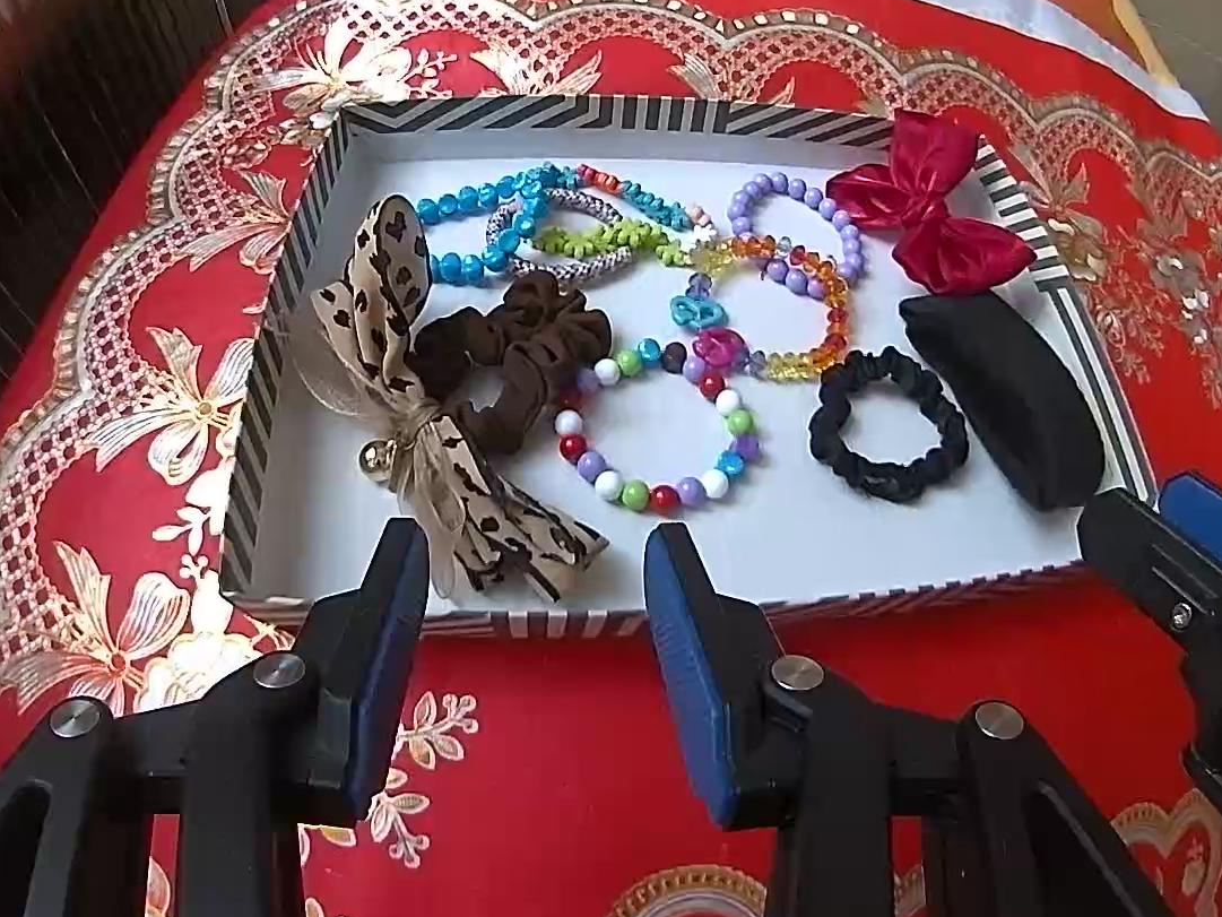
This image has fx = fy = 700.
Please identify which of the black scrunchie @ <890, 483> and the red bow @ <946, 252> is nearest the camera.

black scrunchie

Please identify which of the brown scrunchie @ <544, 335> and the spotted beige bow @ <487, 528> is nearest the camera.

spotted beige bow

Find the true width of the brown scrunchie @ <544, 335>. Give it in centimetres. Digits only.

4.4

